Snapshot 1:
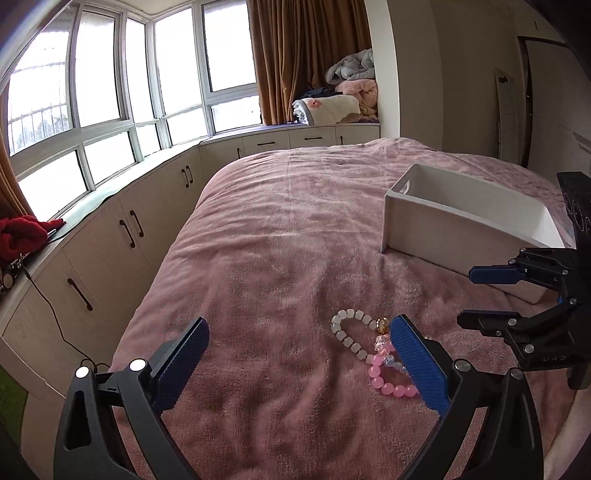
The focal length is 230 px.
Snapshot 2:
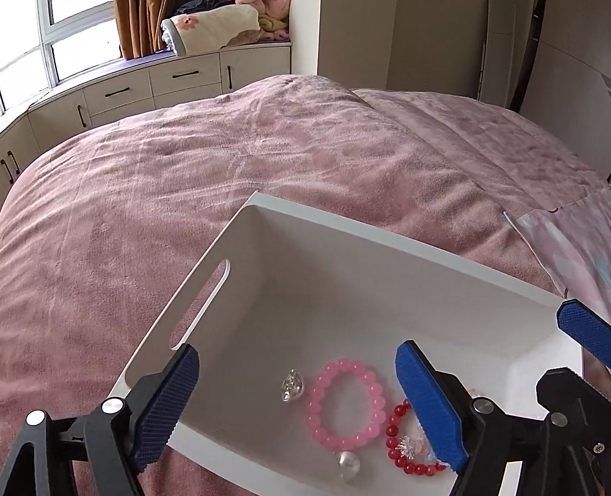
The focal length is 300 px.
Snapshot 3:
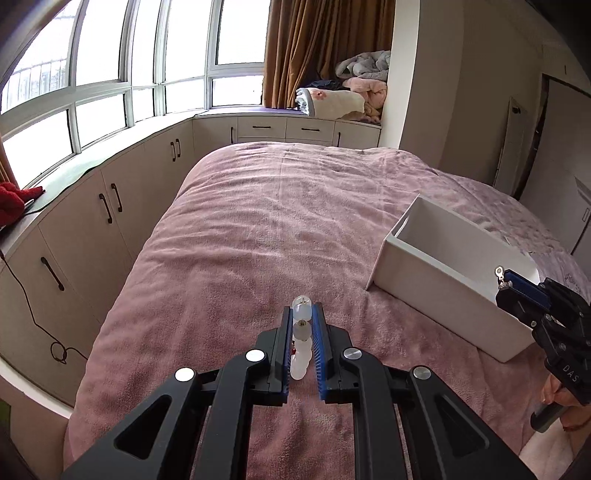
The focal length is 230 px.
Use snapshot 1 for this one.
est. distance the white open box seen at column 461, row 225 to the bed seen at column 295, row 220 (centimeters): 27.4
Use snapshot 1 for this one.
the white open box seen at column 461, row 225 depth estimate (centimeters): 23.1
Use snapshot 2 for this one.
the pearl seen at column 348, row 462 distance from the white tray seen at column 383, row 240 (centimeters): 17.0
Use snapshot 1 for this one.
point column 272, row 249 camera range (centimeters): 34.2
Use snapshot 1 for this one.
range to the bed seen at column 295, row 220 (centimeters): 40.5
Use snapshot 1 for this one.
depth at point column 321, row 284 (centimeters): 28.0
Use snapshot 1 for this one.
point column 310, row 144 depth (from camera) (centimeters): 158.9
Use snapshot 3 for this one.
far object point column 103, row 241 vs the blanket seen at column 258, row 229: point column 103, row 241
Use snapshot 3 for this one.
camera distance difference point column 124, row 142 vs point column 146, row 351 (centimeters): 55.9
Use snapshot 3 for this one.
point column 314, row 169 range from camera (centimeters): 60.2
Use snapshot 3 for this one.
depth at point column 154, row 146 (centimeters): 91.5
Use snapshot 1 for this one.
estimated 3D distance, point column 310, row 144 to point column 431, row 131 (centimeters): 92.4
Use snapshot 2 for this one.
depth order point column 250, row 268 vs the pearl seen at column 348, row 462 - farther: point column 250, row 268
